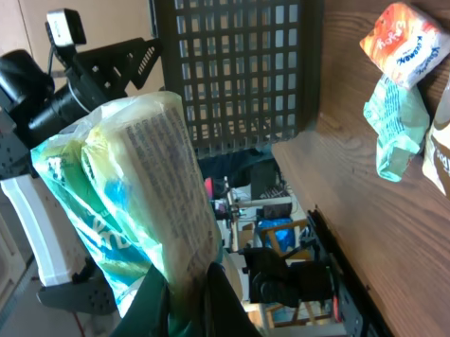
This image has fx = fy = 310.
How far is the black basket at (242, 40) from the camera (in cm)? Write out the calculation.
Physical size ~ 27.1 cm
Edge pixels: (165, 77), (318, 77)
Apparent size = 318 - 165 = 153 px
Distance from the camera = focal length * physical size / apparent size = 310 * 27.1 / 153 = 54.9 cm
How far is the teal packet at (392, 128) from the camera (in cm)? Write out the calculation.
Physical size ~ 8.1 cm
Edge pixels: (377, 171), (406, 90)
Apparent size = sqrt((406 - 377)**2 + (171 - 90)**2) = 86 px
Distance from the camera = focal length * physical size / apparent size = 310 * 8.1 / 86 = 29.2 cm
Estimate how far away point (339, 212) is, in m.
0.514
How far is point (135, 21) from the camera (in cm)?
94.3
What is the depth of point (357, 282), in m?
0.467
